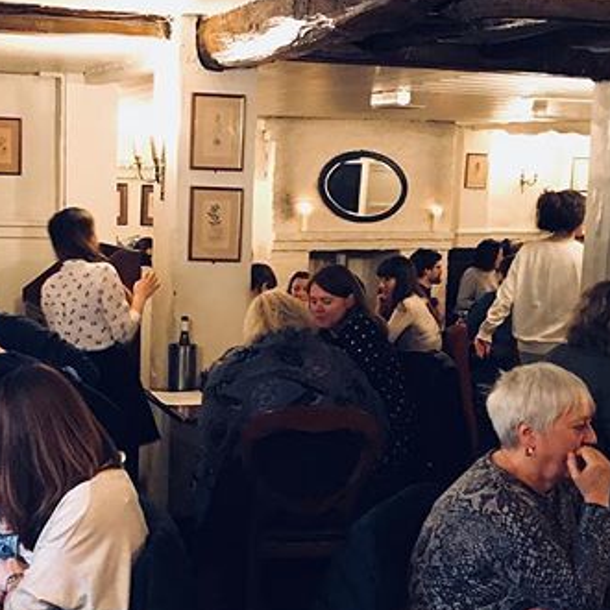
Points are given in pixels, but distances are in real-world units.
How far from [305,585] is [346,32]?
2.09m

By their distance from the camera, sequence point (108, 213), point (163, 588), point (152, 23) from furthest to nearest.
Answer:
point (108, 213) > point (152, 23) > point (163, 588)

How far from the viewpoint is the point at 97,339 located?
5.43m

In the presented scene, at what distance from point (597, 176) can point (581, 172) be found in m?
6.14

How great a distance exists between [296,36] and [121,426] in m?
1.59

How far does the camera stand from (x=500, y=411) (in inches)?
109

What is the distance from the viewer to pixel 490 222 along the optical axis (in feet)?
42.3

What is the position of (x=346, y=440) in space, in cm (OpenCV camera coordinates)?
(14, 46, 437)

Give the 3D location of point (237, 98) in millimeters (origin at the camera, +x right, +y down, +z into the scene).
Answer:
(-307, -930, 5938)

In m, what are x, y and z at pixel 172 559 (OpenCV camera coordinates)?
(-0.25, 0.49, 2.48)

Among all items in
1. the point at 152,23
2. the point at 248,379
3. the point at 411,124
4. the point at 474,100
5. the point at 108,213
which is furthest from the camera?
the point at 411,124

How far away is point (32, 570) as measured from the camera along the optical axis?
249 cm

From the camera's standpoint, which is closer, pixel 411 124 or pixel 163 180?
pixel 163 180

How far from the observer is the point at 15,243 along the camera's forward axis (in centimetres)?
814

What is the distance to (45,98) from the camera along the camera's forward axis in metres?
8.11

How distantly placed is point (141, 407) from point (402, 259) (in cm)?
172

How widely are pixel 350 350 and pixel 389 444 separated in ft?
1.27

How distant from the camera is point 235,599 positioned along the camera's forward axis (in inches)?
191

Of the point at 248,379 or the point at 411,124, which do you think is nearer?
the point at 248,379

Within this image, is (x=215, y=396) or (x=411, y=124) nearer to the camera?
(x=215, y=396)

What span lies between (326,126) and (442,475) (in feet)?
22.2

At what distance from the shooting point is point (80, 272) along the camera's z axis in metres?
5.43

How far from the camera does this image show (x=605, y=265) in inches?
276
